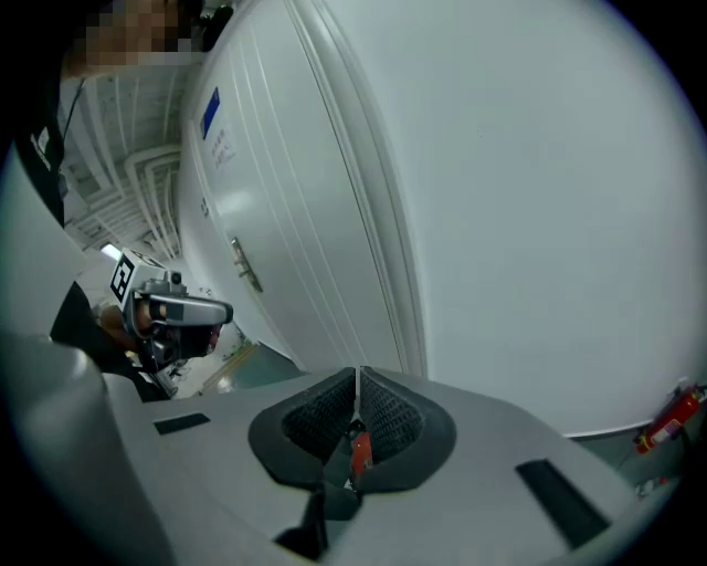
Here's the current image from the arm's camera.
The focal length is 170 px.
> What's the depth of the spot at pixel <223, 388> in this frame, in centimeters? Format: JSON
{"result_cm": 163.3}
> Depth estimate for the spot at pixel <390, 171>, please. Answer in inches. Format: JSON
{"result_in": 11.3}
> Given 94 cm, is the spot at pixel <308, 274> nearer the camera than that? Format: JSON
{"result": true}
